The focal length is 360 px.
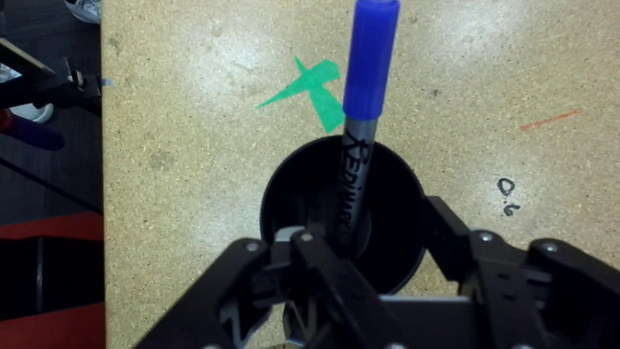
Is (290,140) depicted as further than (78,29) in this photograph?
No

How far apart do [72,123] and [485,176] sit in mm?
1190

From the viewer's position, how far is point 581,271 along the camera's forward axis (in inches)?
4.13

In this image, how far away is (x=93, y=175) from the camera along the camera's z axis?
3.413 ft

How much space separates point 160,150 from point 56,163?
0.990m

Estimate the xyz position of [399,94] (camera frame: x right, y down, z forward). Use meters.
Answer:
(0.075, -0.068, 0.295)

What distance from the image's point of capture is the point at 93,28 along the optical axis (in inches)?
45.71

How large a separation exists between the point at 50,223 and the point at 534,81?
1.181 meters

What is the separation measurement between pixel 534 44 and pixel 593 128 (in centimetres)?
8.4

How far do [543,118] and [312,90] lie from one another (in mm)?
189

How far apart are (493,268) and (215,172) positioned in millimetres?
221

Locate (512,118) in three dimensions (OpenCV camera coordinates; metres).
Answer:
(0.165, -0.046, 0.288)

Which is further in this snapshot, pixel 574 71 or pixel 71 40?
pixel 71 40

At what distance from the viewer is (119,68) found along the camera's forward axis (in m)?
0.304

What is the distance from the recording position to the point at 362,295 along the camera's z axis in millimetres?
88

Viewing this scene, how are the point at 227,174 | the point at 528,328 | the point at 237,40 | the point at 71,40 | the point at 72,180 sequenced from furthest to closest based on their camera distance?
the point at 71,40
the point at 72,180
the point at 237,40
the point at 227,174
the point at 528,328

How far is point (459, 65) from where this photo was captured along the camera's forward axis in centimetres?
30.1

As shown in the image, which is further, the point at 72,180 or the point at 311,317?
the point at 72,180

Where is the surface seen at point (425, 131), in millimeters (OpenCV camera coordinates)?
(93, -36, 287)

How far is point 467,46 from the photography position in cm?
30.5

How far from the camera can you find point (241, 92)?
11.70 inches

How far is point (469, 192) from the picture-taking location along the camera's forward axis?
0.274 m

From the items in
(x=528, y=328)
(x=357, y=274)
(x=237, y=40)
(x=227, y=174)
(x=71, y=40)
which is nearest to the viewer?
(x=528, y=328)
